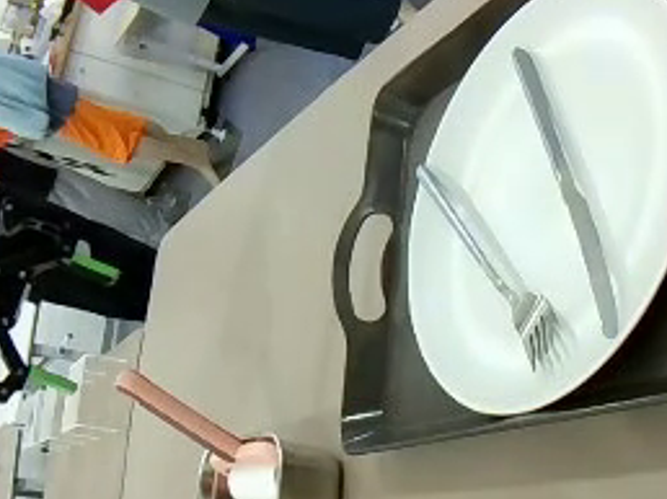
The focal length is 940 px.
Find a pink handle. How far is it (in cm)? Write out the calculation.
Position in the image: (171, 409)
Opposite edges: (119, 376), (235, 452)
Apparent size = sqrt((235 - 119)**2 + (452 - 376)**2) = 139 px
Physical size ~ 10.8 cm
Distance from the camera = focal length * physical size / apparent size = 940 * 10.8 / 139 = 73.0 cm
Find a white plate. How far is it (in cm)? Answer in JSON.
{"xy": [608, 45], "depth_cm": 50.4}
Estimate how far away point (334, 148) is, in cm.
84.3
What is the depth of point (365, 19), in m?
2.556
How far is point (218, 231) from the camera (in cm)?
108.9
